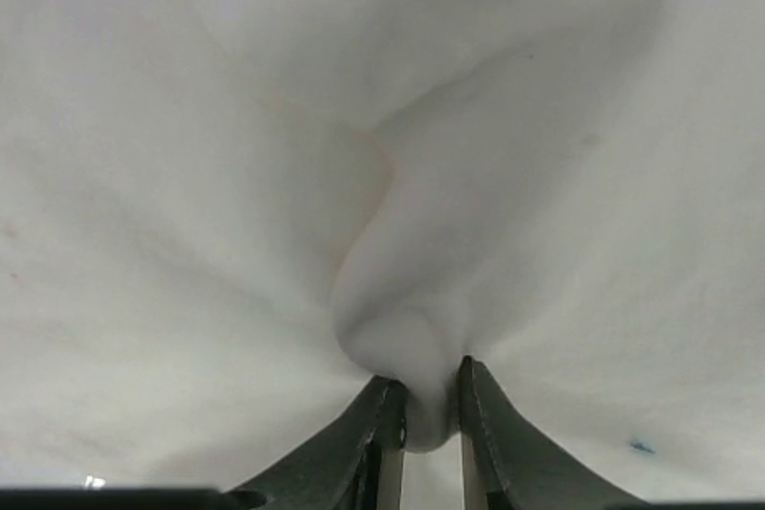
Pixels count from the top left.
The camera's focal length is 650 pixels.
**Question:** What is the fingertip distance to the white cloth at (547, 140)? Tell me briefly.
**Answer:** About 59 millimeters from the white cloth.

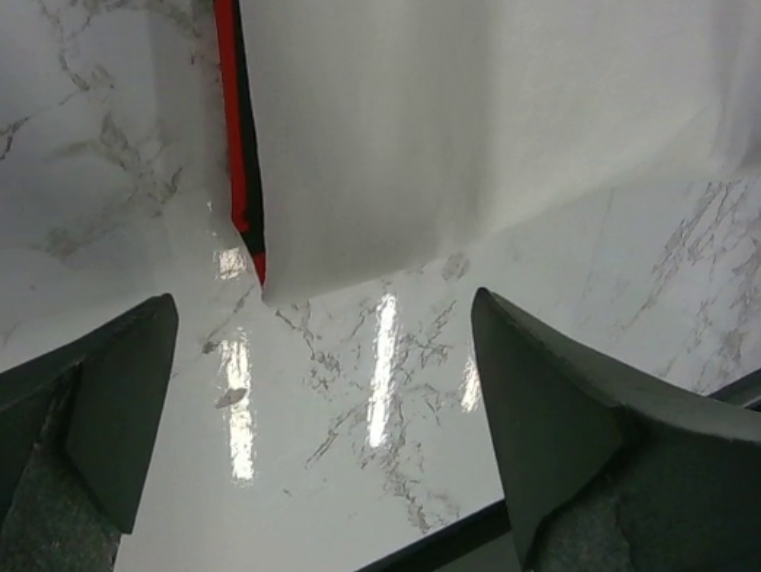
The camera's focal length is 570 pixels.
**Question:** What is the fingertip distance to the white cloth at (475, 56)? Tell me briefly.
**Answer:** About 74 millimeters from the white cloth.

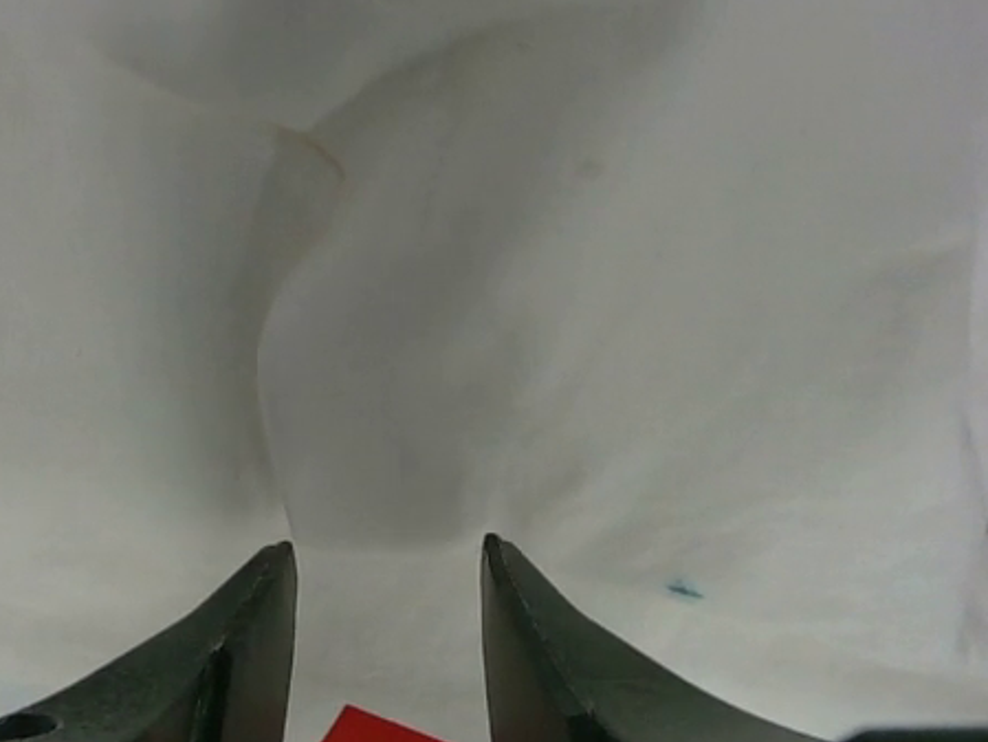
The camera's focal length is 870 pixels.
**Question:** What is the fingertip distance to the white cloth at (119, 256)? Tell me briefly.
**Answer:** About 66 millimeters from the white cloth.

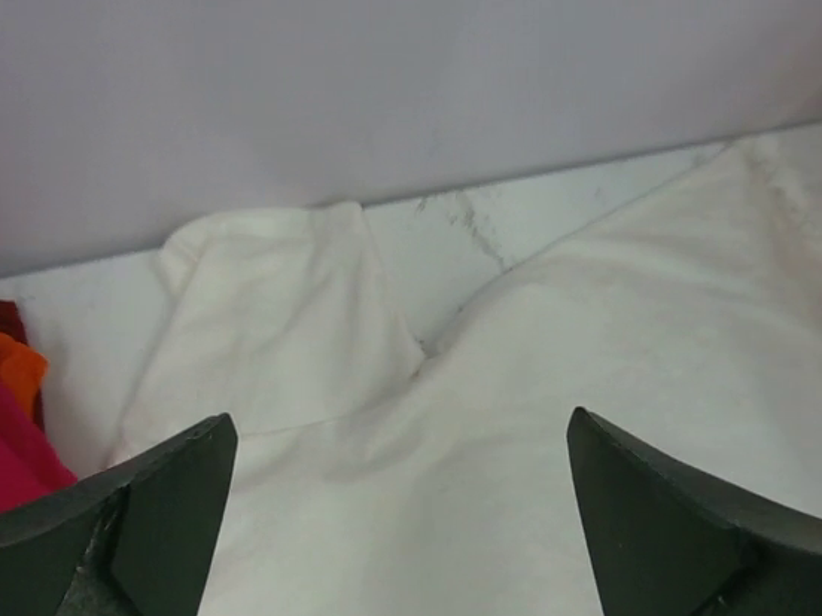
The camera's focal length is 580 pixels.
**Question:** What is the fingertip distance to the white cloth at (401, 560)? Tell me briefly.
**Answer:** About 282 millimeters from the white cloth.

